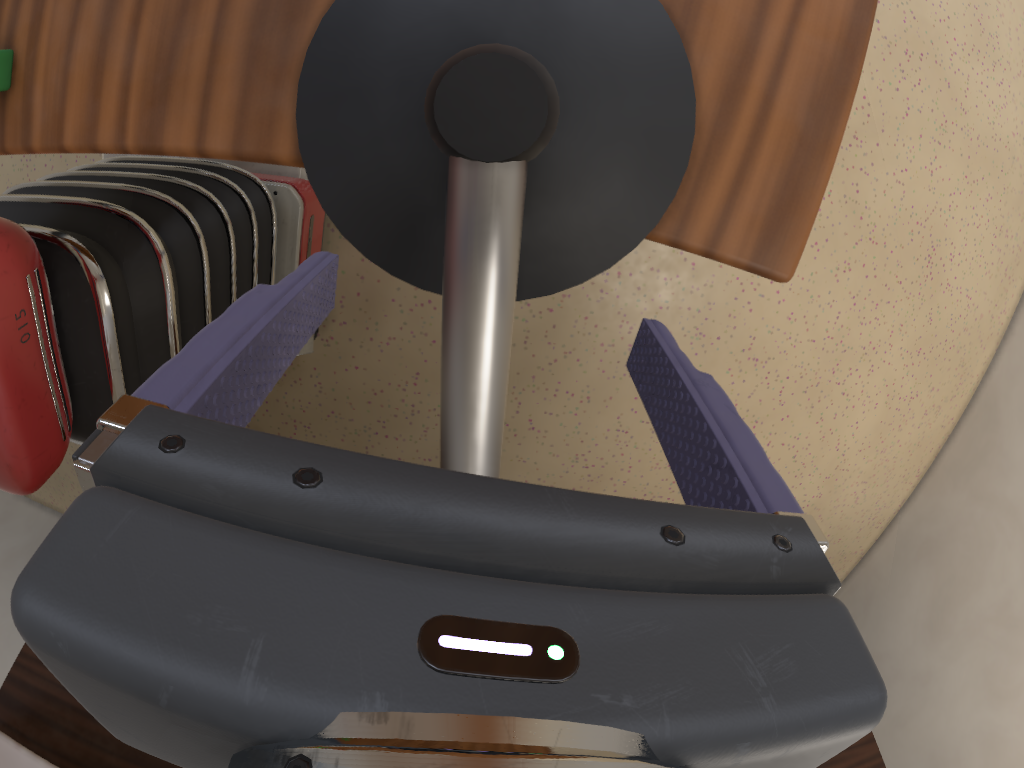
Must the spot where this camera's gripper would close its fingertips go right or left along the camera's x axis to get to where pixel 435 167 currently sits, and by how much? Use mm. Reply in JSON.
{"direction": "left", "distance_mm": 31}

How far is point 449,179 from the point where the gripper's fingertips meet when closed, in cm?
5.7

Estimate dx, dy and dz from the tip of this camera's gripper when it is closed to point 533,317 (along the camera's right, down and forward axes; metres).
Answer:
(0.061, -0.127, 0.981)

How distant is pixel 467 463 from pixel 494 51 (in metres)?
0.193

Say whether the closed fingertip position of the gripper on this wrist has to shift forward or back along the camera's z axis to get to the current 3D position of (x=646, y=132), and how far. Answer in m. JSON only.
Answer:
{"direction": "forward", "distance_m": 0.044}

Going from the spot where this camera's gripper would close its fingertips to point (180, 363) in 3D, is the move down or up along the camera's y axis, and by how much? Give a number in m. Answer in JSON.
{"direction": "down", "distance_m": 0.026}

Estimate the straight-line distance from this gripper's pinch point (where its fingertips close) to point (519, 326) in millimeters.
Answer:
998

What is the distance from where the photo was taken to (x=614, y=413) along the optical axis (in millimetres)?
1328

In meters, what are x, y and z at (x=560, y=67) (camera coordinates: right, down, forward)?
(0.025, -0.164, 0.225)

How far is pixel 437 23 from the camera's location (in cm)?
21.1

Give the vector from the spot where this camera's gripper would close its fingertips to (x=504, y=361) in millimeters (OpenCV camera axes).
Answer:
(6, 20, 31)

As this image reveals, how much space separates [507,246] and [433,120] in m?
0.061

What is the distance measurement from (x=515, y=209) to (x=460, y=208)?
23 mm

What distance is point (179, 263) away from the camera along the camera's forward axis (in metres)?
0.558

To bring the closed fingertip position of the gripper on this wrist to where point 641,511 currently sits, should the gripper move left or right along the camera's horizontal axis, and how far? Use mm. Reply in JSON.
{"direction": "right", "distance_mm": 32}

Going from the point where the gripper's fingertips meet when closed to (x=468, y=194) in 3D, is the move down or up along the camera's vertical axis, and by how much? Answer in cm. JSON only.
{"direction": "up", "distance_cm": 4.5}

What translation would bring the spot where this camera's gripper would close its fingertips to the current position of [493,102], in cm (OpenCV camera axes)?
(0.3, -7.6, -3.5)

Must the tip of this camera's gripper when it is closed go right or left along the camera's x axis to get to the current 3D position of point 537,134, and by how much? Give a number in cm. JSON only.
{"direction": "right", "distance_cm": 2.0}

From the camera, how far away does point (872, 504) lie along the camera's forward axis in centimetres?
157.8

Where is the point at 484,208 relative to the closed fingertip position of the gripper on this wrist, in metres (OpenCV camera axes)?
(-0.001, -0.040, -0.012)
